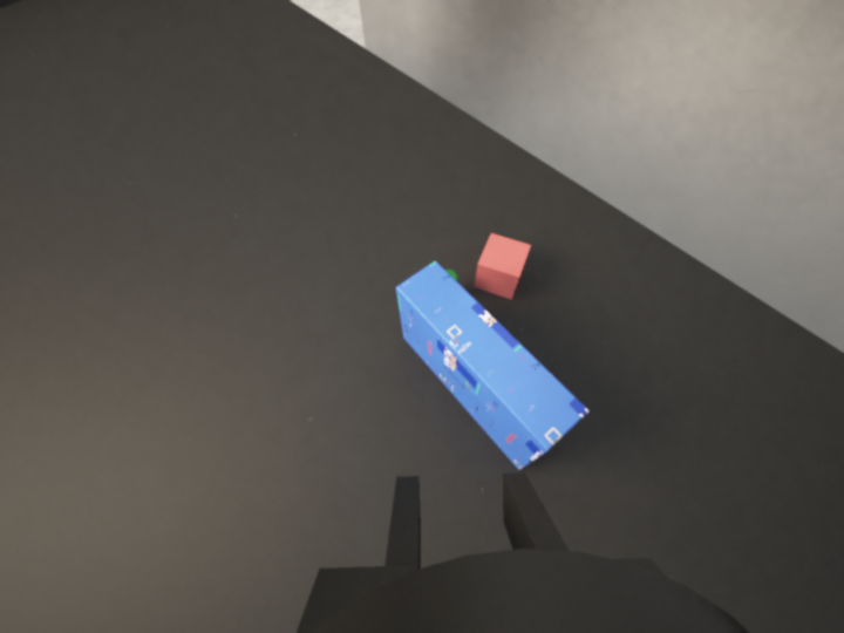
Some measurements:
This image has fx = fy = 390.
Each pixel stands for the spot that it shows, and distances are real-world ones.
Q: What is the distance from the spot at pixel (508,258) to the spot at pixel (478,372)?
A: roughly 5.2 inches
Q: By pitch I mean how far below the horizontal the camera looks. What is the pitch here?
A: roughly 62°
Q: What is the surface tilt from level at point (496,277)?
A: roughly 89°
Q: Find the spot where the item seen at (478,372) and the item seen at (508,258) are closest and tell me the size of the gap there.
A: roughly 1.8 inches
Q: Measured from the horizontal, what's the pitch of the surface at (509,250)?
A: roughly 0°
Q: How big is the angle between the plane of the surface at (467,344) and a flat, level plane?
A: roughly 0°
